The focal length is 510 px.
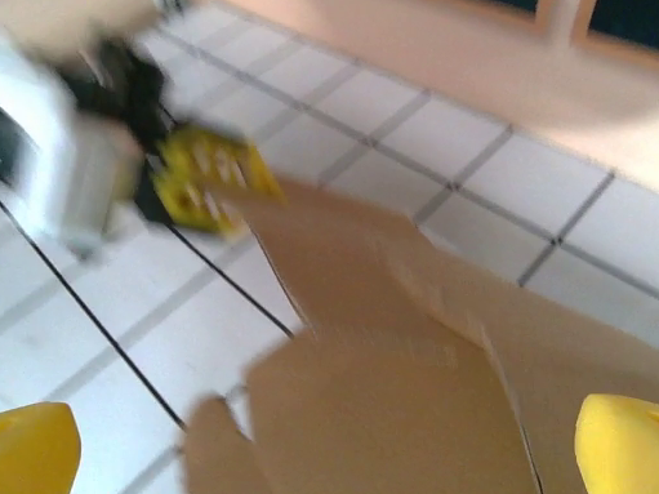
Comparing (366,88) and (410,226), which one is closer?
(410,226)

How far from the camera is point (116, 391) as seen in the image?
0.373 m

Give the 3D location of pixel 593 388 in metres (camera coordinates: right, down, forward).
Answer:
(0.159, 0.085, 0.310)

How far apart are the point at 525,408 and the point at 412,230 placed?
0.529 feet

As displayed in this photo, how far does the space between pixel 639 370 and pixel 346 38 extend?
45.0 centimetres

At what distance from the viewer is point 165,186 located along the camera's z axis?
9.02 inches

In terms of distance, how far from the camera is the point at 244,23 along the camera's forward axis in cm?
68.4

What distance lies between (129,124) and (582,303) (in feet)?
1.081

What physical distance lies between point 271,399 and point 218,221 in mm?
161

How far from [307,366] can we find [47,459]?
0.943 feet

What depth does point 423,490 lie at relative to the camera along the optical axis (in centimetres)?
30.4

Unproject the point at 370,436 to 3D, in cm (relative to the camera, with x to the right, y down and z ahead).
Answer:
(2.6, 12.1, 32.7)

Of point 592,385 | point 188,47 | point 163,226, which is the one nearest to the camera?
point 163,226

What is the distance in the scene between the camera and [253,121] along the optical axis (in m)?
0.551

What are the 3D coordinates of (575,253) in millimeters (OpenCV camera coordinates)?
(194, 5, 407)

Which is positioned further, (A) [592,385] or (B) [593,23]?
(B) [593,23]

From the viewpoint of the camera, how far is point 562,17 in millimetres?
397

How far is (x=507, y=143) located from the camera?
1.599 ft

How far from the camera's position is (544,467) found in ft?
0.987

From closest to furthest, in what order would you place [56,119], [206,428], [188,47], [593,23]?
[56,119] → [206,428] → [593,23] → [188,47]

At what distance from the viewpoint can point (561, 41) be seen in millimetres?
410

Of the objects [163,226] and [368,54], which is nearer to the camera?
[163,226]

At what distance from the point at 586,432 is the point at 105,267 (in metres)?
0.432
